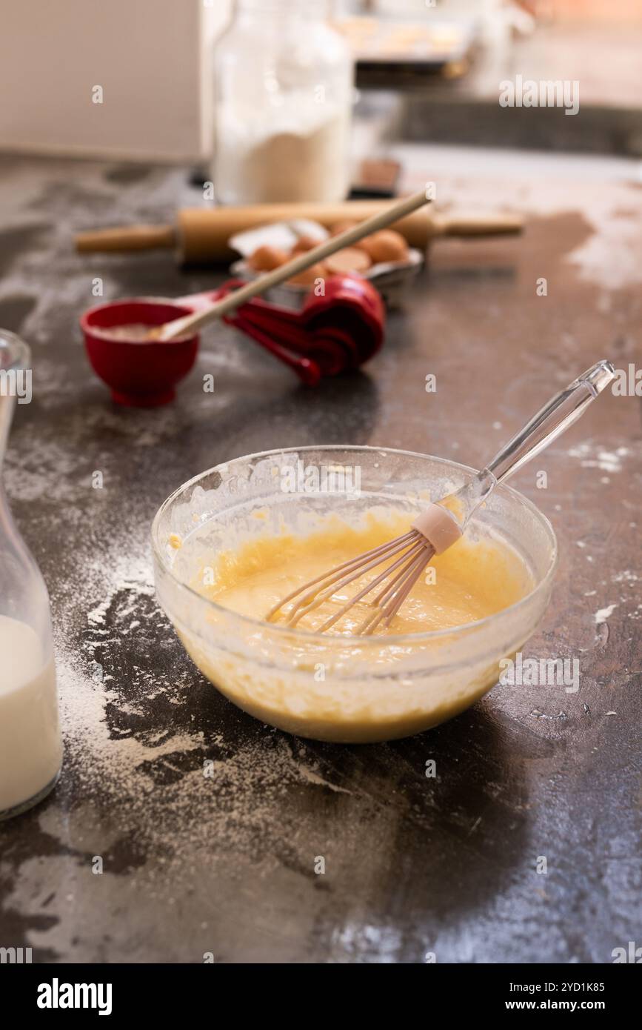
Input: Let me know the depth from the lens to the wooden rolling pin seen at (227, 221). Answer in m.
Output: 1.591 meters
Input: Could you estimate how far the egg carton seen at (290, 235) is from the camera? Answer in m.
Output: 1.550 meters
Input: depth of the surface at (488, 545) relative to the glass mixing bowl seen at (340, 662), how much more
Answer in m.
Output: 0.138 meters
